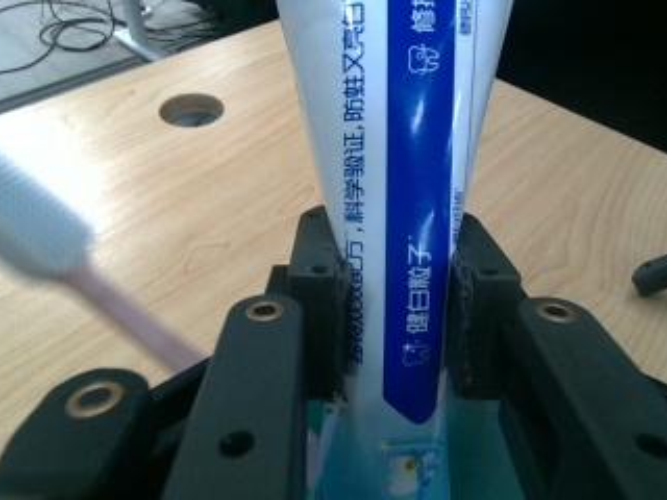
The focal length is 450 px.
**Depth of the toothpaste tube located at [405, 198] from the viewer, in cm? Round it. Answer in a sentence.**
In camera coordinates, the toothpaste tube located at [405, 198] has a depth of 8 cm.

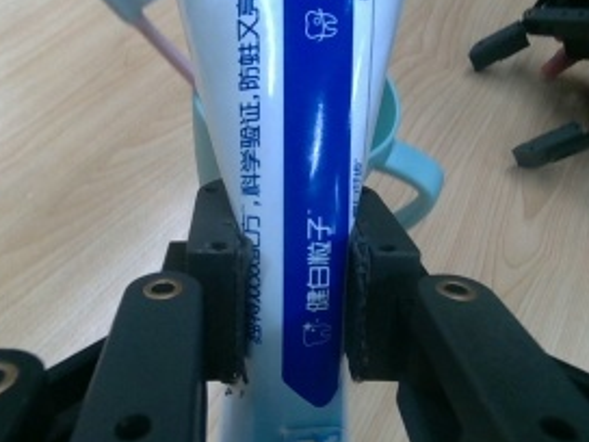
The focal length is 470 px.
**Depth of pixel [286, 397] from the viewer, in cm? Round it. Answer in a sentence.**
In camera coordinates, pixel [286, 397] has a depth of 9 cm.

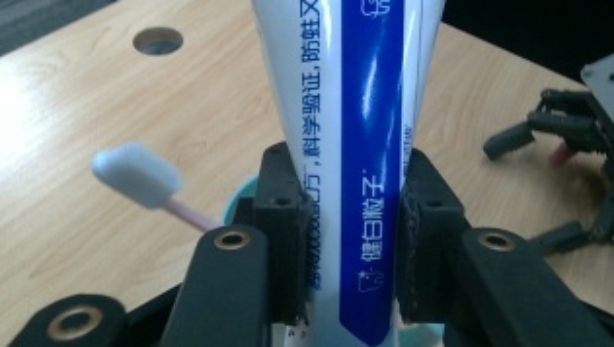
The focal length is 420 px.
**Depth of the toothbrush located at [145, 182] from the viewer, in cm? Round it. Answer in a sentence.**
In camera coordinates, the toothbrush located at [145, 182] has a depth of 15 cm.

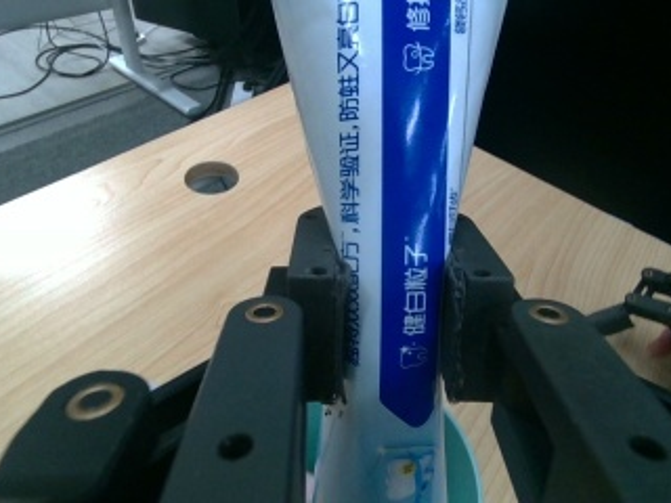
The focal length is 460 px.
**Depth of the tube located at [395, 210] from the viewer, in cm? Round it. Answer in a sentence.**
In camera coordinates, the tube located at [395, 210] has a depth of 9 cm.

